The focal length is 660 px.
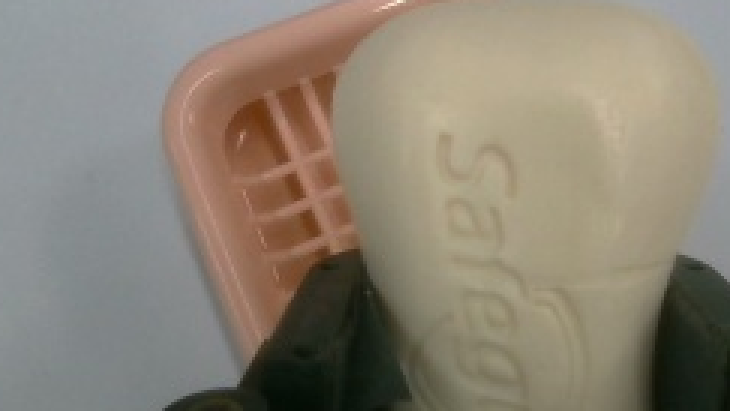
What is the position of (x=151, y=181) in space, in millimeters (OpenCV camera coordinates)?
(-54, -6, 176)

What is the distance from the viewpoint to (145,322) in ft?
0.55

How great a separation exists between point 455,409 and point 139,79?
13.7 centimetres

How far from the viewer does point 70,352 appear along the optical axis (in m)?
0.17

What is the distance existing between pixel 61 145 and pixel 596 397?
0.498ft

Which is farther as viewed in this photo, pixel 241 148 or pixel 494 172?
pixel 241 148

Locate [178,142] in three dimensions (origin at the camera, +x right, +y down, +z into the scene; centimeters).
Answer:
(-3.9, -1.3, 14.6)

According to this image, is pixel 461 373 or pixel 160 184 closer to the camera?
pixel 461 373

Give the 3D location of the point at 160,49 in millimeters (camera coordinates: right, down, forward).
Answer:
(-53, -41, 184)

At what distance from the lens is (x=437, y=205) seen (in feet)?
0.26

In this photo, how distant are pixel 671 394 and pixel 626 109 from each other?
0.04 m

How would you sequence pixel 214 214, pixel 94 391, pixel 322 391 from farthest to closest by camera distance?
pixel 94 391 > pixel 214 214 > pixel 322 391

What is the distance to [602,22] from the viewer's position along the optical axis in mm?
78

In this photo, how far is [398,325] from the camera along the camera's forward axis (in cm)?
8.5

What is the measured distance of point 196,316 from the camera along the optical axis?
168 millimetres

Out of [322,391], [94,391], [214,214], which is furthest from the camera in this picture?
[94,391]

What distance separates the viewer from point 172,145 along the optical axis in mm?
146

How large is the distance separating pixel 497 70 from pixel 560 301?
0.03 metres

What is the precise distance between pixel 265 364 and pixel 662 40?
61mm

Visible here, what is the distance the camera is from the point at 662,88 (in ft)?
0.24

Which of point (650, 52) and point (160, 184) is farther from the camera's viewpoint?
point (160, 184)

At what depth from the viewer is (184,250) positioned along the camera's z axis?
0.563ft

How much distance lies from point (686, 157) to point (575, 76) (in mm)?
18
